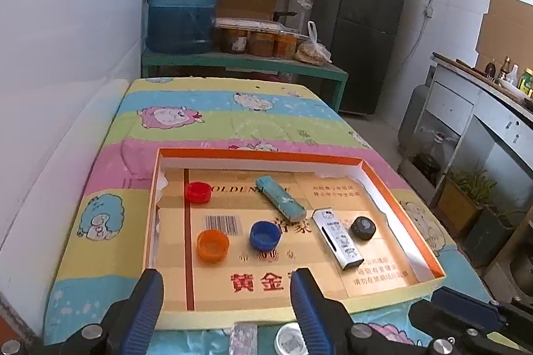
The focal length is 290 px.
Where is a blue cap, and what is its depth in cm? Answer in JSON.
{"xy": [264, 232], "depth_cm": 29.3}
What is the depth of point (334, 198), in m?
0.37
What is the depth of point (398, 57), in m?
1.88
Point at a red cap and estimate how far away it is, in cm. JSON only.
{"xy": [196, 192], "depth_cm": 32.6}
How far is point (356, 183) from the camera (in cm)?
40.0
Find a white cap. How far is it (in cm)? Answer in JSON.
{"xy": [288, 343], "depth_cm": 20.4}
